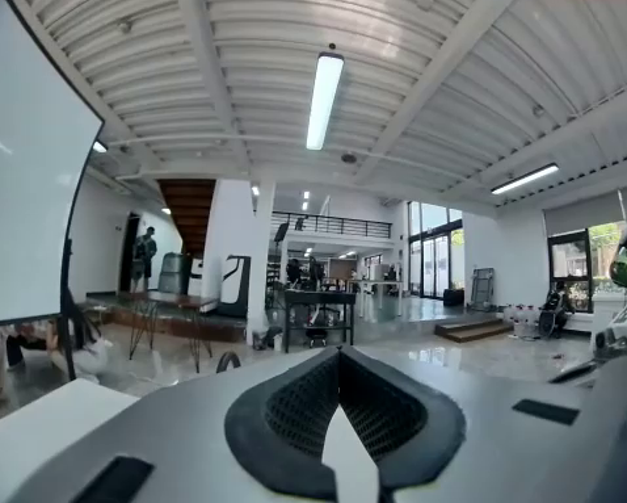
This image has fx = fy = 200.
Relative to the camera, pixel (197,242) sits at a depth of 4.6 m.
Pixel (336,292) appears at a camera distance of 2.8 m.
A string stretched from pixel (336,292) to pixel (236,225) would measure 2.5 m.
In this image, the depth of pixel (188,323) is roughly 2.8 m.
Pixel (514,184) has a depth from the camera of 2.1 m.
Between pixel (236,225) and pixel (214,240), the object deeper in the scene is pixel (236,225).
